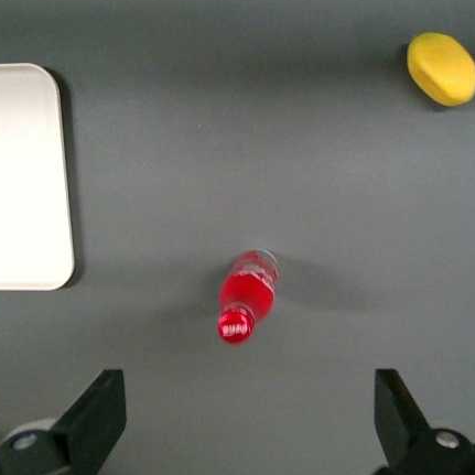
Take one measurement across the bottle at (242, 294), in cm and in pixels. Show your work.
Physical span ≈ 4.6 cm
Endpoints: (222, 288), (271, 304)
Span in pixels = sqrt((271 - 222)^2 + (304 - 288)^2) = 52 px
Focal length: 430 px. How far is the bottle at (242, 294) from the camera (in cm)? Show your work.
Distance = focal length * physical span / span in pixels = 430 * 4.6 / 52 = 38.0 cm
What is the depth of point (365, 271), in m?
0.499
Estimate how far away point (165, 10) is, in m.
0.465
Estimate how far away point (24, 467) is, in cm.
8.6
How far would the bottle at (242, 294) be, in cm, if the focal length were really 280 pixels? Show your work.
Distance = focal length * physical span / span in pixels = 280 * 4.6 / 52 = 24.8 cm
